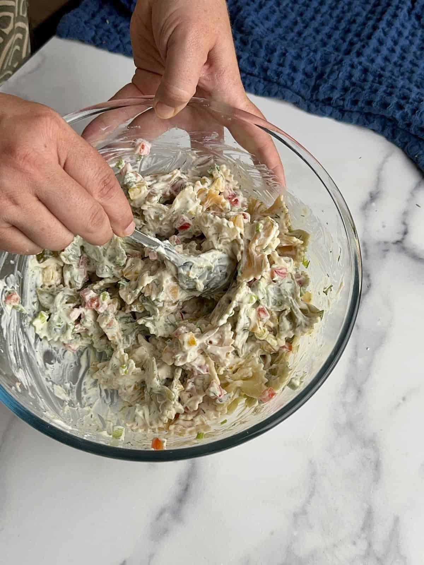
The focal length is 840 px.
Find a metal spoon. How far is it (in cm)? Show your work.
Pixel: (193, 265)
Opposite edges: (128, 236), (229, 281)
Size in pixels = sqrt((229 - 128)^2 + (281 - 236)^2) = 111 px
True size: about 8.0 cm
Depth = focal length * true size / size in pixels = 840 * 8.0 / 111 = 60.5 cm
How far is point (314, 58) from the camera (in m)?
0.794
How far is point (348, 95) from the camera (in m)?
0.772
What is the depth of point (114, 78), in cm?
79.9
